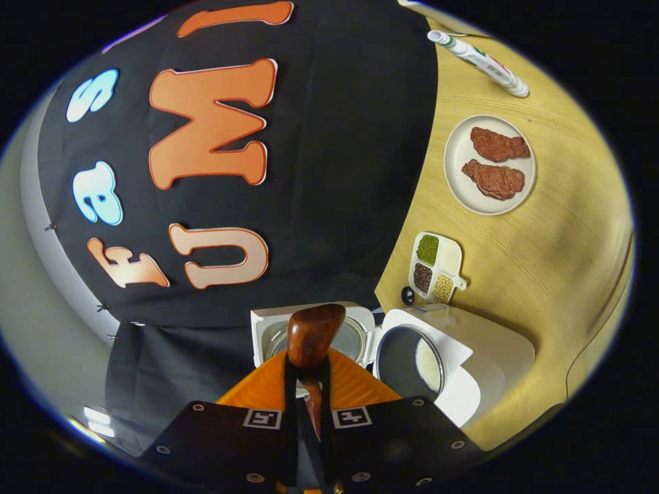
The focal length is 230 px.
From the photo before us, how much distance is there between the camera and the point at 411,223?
2.021 ft

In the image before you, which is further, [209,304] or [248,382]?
[209,304]

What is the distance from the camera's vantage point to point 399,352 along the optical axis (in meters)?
0.447

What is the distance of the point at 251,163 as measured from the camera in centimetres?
48.6

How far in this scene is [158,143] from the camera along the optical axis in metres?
0.371

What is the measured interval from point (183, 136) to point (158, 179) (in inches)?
5.96

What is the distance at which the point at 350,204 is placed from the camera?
0.642m

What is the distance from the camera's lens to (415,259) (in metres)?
0.584

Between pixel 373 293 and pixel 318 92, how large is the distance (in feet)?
2.977

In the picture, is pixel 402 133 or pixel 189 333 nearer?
pixel 402 133

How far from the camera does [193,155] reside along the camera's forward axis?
0.427m

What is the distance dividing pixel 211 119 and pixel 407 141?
1.679ft

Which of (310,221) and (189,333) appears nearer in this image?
(310,221)

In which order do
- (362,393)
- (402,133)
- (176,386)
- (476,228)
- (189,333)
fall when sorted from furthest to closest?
(189,333) > (176,386) > (402,133) > (476,228) > (362,393)

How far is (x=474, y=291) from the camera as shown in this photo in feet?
1.255

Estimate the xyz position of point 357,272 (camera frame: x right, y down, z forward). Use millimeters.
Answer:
(114, 115, 868)

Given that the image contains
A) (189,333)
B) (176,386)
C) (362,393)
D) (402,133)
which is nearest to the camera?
(362,393)

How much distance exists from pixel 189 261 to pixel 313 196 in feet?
1.587

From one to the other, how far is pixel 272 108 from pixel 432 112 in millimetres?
436

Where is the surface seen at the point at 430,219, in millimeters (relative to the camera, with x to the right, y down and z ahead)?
(266, -82, 530)

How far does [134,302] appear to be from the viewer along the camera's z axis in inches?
28.39

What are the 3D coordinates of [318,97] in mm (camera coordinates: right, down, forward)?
(-12, -401, 407)

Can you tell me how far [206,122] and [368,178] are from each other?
0.461m
